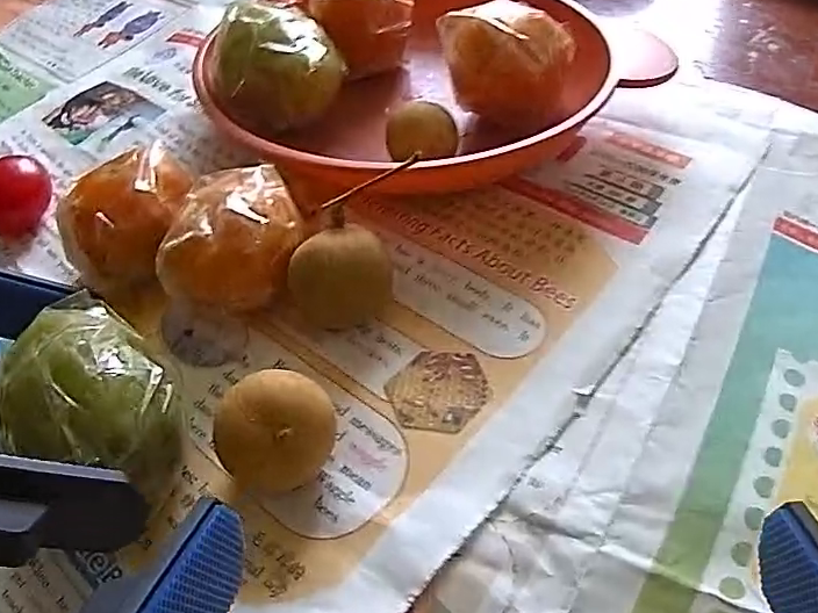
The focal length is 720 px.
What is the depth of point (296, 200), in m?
0.196
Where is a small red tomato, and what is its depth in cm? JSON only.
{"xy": [16, 186], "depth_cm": 19.9}
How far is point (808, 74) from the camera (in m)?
0.273
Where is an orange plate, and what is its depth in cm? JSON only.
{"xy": [629, 60], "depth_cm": 22.1}
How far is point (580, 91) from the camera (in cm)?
23.0
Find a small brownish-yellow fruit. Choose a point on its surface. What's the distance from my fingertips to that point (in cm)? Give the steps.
Where the fingertips would meet: pixel (508, 518), depth ≈ 12.9 cm
Small brownish-yellow fruit: pixel (274, 423), depth ≈ 13.8 cm
Forward = object depth − fingertip depth = 13.8 − 12.9 = 0.9 cm
Right of the fingertips ≈ -4.7 cm
Down from the fingertips ≈ -1.6 cm
Straight-line distance = √(forward² + right² + down²) = √(0.9² + (-4.7)² + (-1.6)²) = 5.0 cm
